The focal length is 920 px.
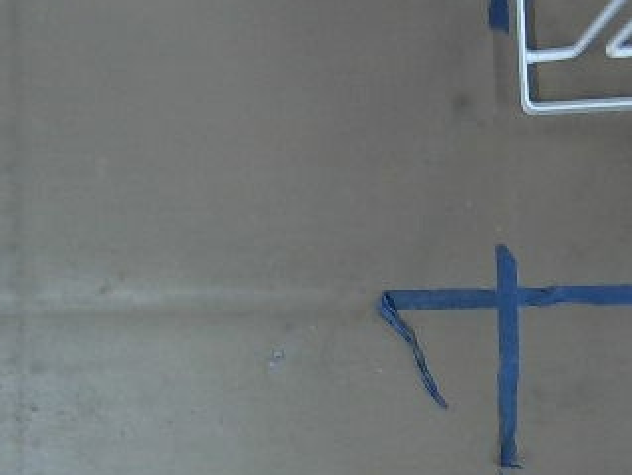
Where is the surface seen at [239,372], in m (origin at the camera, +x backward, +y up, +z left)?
(-0.475, -0.070, 0.040)

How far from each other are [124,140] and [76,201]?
0.134 ft

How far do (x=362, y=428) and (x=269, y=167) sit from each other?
0.467 ft

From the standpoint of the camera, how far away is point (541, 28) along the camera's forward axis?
0.471 meters

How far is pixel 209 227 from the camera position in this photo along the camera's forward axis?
48.1 cm

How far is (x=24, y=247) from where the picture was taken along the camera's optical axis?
0.489m

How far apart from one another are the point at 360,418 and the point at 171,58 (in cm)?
21.1

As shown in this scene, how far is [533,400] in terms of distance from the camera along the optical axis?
0.462m

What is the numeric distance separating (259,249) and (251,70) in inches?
3.66

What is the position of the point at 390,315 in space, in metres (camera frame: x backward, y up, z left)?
(-0.470, -0.040, -0.038)

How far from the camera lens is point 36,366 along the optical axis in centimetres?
48.4

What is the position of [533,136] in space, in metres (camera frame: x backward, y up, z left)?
(-0.470, 0.051, -0.110)

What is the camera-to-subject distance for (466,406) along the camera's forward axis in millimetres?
464

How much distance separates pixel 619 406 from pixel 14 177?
1.092 feet

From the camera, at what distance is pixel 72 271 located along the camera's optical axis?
48.6 cm

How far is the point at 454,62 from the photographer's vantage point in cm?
47.5

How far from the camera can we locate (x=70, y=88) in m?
0.491

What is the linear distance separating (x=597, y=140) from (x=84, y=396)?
294 millimetres
